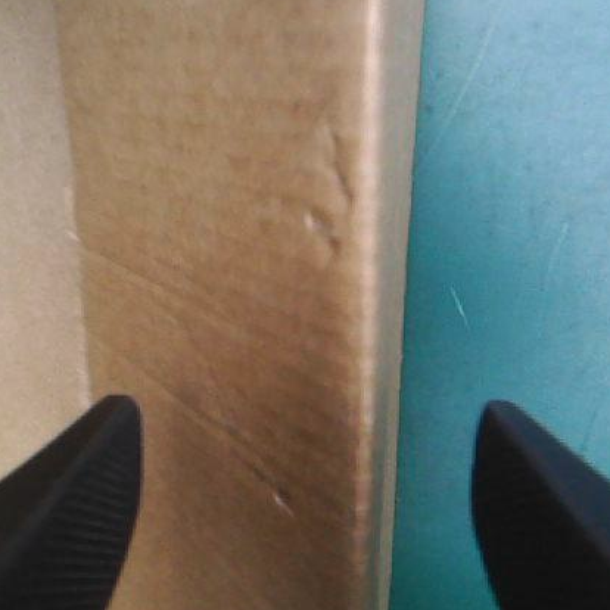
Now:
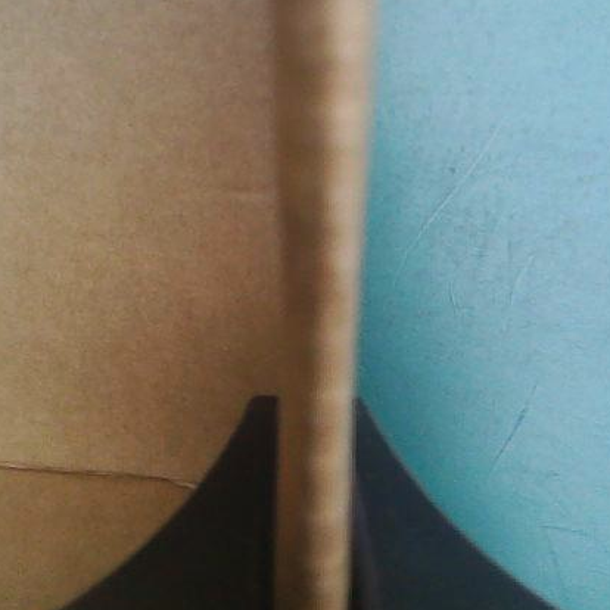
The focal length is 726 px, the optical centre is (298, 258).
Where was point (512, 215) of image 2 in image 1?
[527, 167]
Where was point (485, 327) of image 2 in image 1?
[509, 338]
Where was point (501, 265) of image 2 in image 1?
[521, 245]
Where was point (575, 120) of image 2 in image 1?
out of view
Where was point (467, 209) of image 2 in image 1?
[458, 169]
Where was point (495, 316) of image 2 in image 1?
[522, 319]
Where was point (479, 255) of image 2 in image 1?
[485, 235]
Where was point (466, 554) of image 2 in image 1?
on the gripper
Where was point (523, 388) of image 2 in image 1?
[577, 416]
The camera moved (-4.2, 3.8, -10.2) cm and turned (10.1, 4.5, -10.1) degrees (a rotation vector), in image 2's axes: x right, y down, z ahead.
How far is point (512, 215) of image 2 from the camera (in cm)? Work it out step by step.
Same point in image 1: (527, 167)
Lens distortion: small
With the camera's turn undone = (527, 167) rotated by (-10.1, -4.5, 10.1) degrees = (466, 331)
Shift in y = 331 - 215 = 116 px
Pixels from centre = 331 - 258 = 73 px
Depth = (focal length · move down - pixels from centre · move ahead) / shift = (726 · 3.8 - 73 · (-10.2)) / 116 = (2758.8 - (-744.6)) / 116 = 3503.4 / 116 = 30.2 cm
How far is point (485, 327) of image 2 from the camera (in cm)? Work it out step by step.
Same point in image 1: (509, 338)
Lens distortion: small
With the camera's turn undone = (509, 338) rotated by (-10.1, -4.5, 10.1) degrees = (427, 500)
Shift in y = 500 - 327 = 173 px
Pixels from centre = 500 - 258 = 242 px
Depth = (focal length · move down - pixels from centre · move ahead) / shift = (726 · 3.8 - 242 · (-10.2)) / 173 = (2758.8 - (-2468.4)) / 173 = 5227.2 / 173 = 30.2 cm
